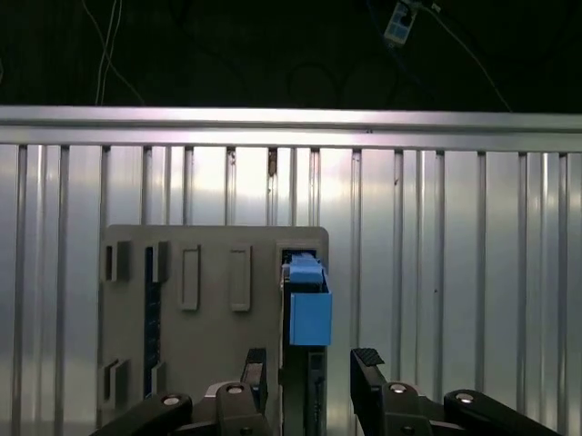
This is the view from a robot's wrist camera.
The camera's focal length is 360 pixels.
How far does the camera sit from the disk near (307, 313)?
~0.181 metres

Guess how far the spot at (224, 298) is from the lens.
~0.330 metres

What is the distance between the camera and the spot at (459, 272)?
~0.341 metres

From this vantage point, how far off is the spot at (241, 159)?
~0.343 metres

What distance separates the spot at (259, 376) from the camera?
~0.126 metres

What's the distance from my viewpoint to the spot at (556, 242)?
~0.341 metres

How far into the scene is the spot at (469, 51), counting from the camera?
~1.173 metres

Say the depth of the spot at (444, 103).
~1.172 metres

